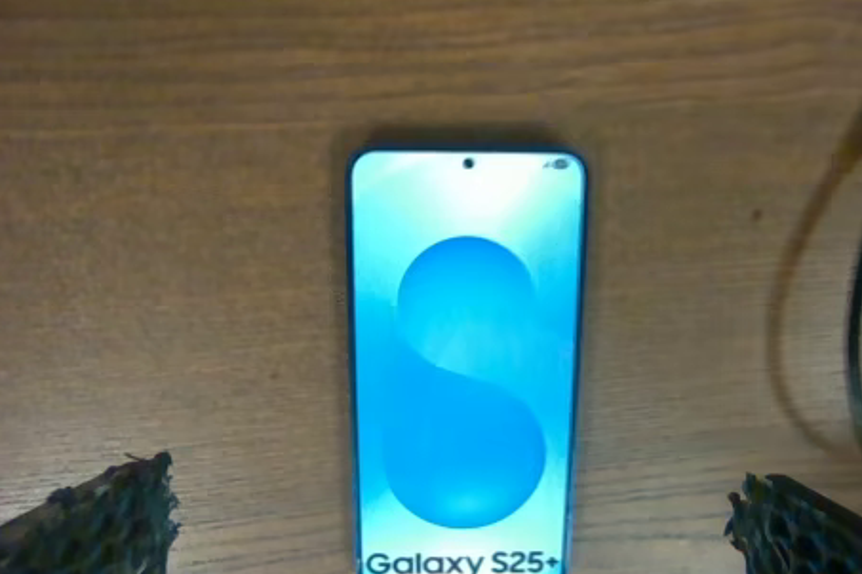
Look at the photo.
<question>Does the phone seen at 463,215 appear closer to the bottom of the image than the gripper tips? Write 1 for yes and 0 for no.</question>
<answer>0</answer>
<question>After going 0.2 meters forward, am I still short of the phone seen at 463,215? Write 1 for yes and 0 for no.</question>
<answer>0</answer>
